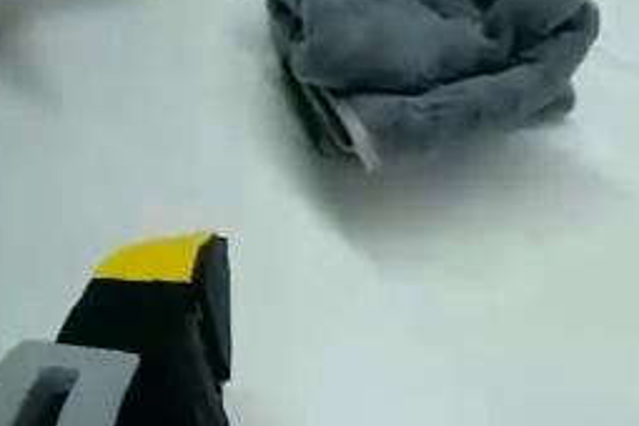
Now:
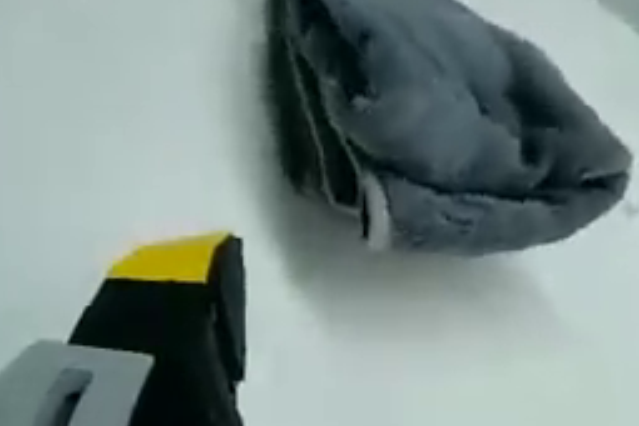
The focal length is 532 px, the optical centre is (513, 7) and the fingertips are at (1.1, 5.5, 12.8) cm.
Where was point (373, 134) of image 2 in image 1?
[321, 66]
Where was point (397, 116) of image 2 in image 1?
[338, 43]
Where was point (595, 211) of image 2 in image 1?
[575, 56]
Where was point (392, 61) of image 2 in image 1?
[318, 4]
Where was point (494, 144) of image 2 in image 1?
[456, 34]
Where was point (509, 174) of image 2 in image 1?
[478, 53]
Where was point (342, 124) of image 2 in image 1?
[306, 76]
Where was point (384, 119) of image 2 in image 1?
[325, 49]
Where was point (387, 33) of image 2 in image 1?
out of view
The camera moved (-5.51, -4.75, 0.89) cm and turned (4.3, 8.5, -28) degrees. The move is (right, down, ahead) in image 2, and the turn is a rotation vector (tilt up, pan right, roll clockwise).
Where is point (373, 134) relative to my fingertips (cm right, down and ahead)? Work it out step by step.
In image 1: (321, 66)
Lens distortion: small
Without the rotation = (321, 66) rotated by (-4.3, -8.5, 28) degrees = (212, -14)
Parallax in x = 212 - 373 = -161 px
Pixels from centre = 212 - 513 = -301 px
Depth = (focal length * move right - pixels from centre * move ahead) / parallax = (532 * (-5.51) - (-301) * 0.89) / (-161) = (-2931.32 - (-267.89)) / (-161) = -2663.43 / (-161) = 16.5 cm
Right of the camera ~ -4.5 cm
Down from the camera ~ 4.1 cm
Offset = (right, down, depth) - fingertips = (-4.5, 4.1, 16.5) - (1.1, 5.5, 12.8) = (-5.6, -1.4, 3.7) cm
Is that point where the fingertips would close? no
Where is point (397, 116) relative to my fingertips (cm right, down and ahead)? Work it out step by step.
In image 1: (338, 43)
Lens distortion: small
Without the rotation = (338, 43) rotated by (-4.3, -8.5, 28) degrees = (242, -27)
Parallax in x = 242 - 397 = -155 px
Pixels from centre = 242 - 513 = -271 px
Depth = (focal length * move right - pixels from centre * move ahead) / parallax = (532 * (-5.51) - (-271) * 0.89) / (-155) = (-2931.32 - (-241.19)) / (-155) = -2690.13 / (-155) = 17.4 cm
Right of the camera ~ -3.9 cm
Down from the camera ~ 3.7 cm
Offset = (right, down, depth) - fingertips = (-3.9, 3.7, 17.4) - (1.1, 5.5, 12.8) = (-5.0, -1.8, 4.6) cm
Is that point where the fingertips would close? no
